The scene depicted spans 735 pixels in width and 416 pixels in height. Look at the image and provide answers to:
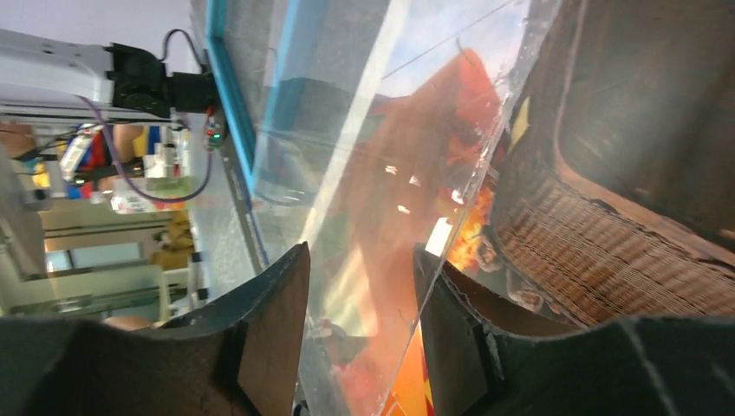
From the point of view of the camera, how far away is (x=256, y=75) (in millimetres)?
427

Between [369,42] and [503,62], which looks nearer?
[503,62]

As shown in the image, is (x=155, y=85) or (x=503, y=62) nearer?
(x=503, y=62)

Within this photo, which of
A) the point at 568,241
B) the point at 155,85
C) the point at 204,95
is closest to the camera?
the point at 568,241

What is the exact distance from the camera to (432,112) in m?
0.177

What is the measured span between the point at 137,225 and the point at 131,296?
1.106 metres

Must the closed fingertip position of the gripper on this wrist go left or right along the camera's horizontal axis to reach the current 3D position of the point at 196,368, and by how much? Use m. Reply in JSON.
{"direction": "left", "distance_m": 0.020}

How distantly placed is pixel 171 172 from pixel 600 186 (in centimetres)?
157.6

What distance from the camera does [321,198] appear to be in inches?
11.25

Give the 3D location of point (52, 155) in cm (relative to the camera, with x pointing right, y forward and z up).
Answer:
(-72.2, 85.5, 12.4)

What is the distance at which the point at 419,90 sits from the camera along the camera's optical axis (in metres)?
0.184

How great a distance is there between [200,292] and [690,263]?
3.016 ft

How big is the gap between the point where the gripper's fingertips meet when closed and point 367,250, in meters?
0.087

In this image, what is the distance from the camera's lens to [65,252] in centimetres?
545.0

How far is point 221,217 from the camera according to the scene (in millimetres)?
648

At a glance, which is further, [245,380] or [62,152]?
[62,152]

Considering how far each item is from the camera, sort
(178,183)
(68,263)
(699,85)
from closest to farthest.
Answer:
(699,85), (178,183), (68,263)

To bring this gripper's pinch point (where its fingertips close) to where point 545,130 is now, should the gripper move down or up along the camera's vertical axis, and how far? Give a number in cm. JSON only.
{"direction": "up", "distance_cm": 4.4}

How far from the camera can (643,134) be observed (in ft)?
0.344

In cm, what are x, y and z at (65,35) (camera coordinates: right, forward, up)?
(-59.9, 74.1, 34.6)

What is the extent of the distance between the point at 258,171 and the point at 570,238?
318 mm

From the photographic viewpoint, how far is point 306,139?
31.8 centimetres

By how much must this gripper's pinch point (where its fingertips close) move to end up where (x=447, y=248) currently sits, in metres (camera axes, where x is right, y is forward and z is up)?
(0.039, 0.022, -0.001)

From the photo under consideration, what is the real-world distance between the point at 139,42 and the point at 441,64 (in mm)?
871

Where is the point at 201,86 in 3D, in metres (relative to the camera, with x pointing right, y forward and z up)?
(-0.258, 0.585, 0.194)

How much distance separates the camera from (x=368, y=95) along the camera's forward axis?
0.724 ft

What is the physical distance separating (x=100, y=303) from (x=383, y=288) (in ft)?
21.529
